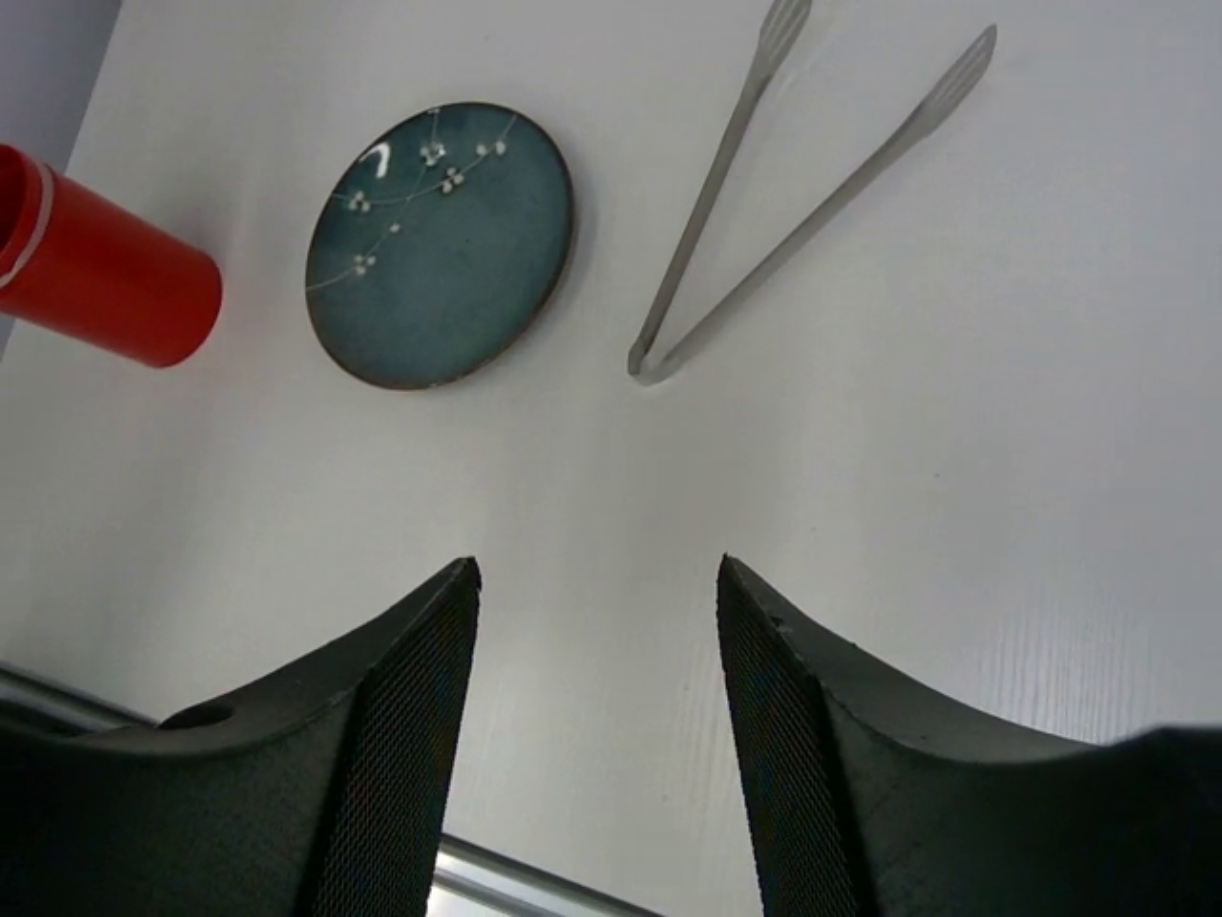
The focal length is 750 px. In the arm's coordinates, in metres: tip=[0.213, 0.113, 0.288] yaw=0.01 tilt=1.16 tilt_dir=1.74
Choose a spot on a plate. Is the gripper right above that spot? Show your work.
Plate: at (440, 245)
Spot straight below the gripper: (772, 628)
Offset right in the picture ≈ -0.213 m
Offset up in the picture ≈ 0.265 m
Picture right, in the arm's axes = (cos(yaw), sin(yaw)) = (cos(0.01), sin(0.01)) = (1.000, 0.010)
Picture up, in the arm's axes = (-sin(yaw), cos(yaw)) = (-0.010, 1.000)
Move = offset right * picture right + offset up * picture up = -0.213 * (1.000, 0.010) + 0.265 * (-0.010, 1.000) = (-0.216, 0.263) m
Target = tip + move = (0.213, 0.113) + (-0.216, 0.263) = (-0.003, 0.376) m
Length of the move = sqrt((-0.216)^2 + 0.263^2) = 0.340 m
Lined up (within 0.02 m)? 0.340 >= 0.02, so no
